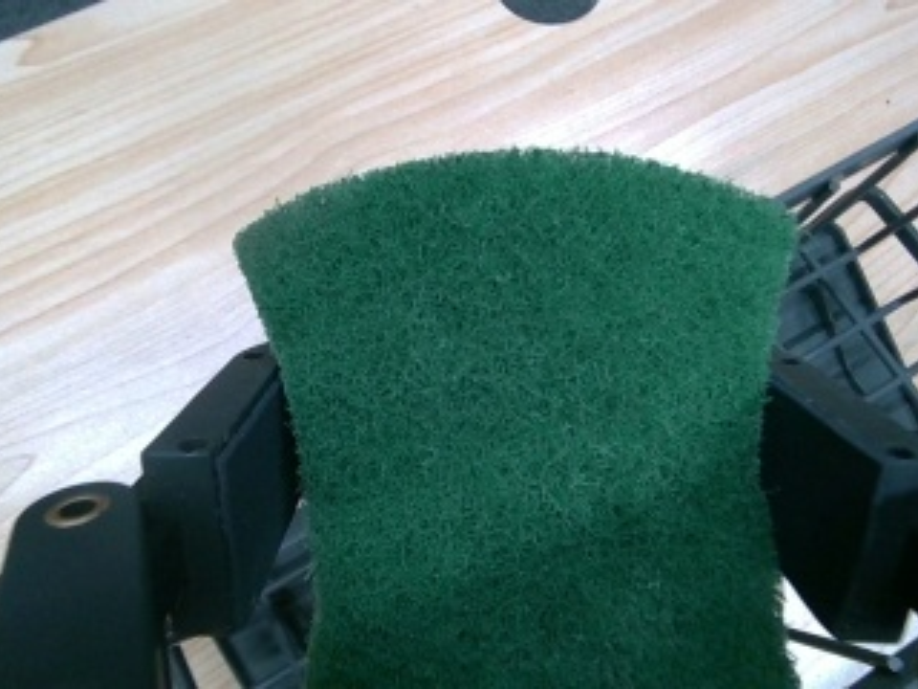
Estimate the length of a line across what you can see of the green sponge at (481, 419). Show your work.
Physical size ≈ 5.8 cm
Endpoints: (294, 419), (758, 419)
Size in pixels = 758 − 294 = 464 px
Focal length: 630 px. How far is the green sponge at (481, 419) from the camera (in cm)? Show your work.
Distance from the camera = focal length × physical size / size in pixels = 630 × 5.8 / 464 = 7.9 cm
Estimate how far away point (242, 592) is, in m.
0.074
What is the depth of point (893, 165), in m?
0.155
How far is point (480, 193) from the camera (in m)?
0.072
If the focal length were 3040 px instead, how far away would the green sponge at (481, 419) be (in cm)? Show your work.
Distance from the camera = focal length × physical size / size in pixels = 3040 × 5.8 / 464 = 38.0 cm
